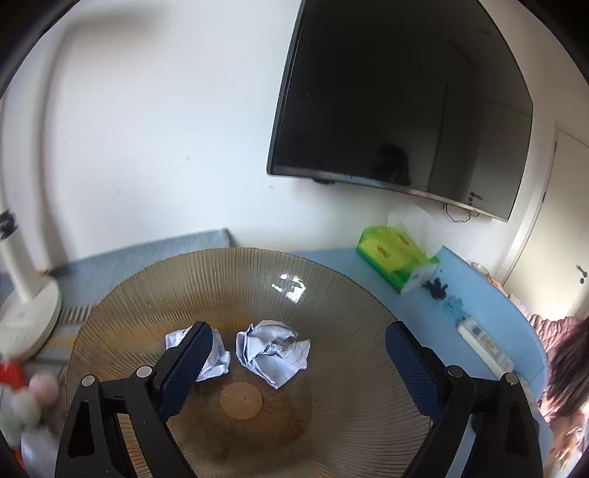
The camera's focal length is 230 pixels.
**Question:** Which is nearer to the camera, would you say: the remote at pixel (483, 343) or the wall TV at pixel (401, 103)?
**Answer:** That would be the wall TV.

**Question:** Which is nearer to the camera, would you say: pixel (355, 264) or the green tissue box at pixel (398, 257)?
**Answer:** That would be the green tissue box at pixel (398, 257).

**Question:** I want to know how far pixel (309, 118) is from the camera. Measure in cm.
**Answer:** The camera is 17.8cm from pixel (309, 118).

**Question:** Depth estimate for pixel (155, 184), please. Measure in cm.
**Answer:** Estimated at 23.6cm.

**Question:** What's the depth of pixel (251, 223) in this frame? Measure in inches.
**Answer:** Somewhere near 12.8in.

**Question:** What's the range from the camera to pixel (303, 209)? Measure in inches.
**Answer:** Somewhere near 13.7in.

